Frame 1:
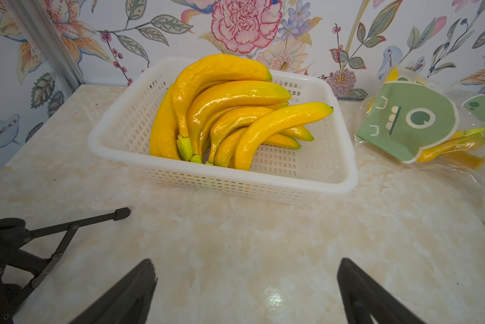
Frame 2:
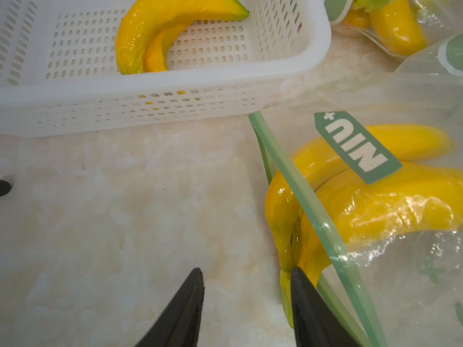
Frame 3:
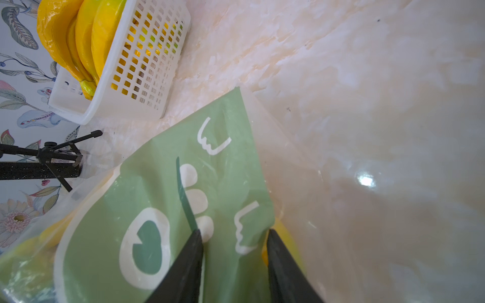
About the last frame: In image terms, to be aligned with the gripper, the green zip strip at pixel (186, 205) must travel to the right.
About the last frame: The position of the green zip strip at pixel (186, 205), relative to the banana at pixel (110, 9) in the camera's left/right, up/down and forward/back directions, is 12.8 cm right, 19.5 cm down and 10.6 cm back.
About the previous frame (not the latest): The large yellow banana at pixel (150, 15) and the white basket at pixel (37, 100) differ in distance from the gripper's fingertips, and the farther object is the large yellow banana.
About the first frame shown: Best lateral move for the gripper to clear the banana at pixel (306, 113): left.
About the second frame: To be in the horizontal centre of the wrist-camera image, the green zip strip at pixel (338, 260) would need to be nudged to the left.
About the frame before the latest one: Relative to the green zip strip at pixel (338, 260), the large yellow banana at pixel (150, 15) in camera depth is farther.
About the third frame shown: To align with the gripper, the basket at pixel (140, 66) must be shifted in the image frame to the right.
